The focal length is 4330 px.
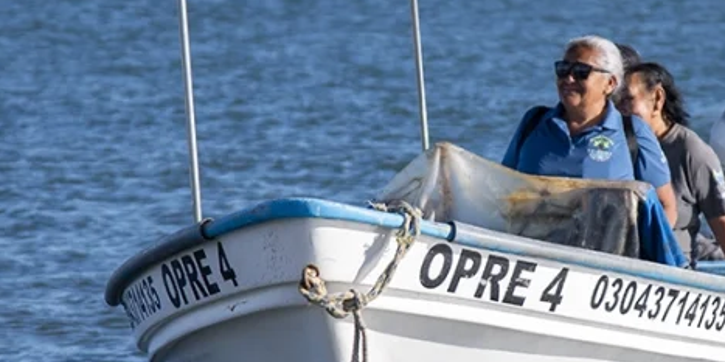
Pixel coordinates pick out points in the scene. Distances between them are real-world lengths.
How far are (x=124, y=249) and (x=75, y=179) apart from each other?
5107 mm

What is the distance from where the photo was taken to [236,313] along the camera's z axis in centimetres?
1482

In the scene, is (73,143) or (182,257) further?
(73,143)

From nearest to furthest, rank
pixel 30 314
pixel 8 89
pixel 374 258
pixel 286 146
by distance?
pixel 374 258 < pixel 30 314 < pixel 286 146 < pixel 8 89

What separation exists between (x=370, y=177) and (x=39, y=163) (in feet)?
10.8

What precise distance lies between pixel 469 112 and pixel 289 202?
86.1 feet

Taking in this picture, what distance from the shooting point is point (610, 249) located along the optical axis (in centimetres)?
1606

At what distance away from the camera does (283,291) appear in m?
14.4

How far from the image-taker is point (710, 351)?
1595 centimetres

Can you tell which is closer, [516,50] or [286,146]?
[286,146]

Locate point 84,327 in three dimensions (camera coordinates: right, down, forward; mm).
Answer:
(-1564, 822, 24455)

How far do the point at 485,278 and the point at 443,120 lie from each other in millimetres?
24385

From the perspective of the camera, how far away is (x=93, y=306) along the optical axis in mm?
25378

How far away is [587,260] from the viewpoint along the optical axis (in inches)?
584

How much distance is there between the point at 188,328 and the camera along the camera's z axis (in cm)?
1532

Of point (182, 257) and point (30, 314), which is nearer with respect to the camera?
point (182, 257)

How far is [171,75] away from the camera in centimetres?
4820

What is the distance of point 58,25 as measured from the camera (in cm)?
5906

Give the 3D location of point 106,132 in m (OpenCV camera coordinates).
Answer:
(-2.28, -0.43, 38.73)

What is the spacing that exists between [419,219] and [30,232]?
15740mm

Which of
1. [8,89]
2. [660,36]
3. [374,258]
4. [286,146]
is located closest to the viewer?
[374,258]

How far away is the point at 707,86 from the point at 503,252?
3087cm

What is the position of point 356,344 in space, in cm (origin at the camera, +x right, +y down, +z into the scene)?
(-2, 55, 1462)
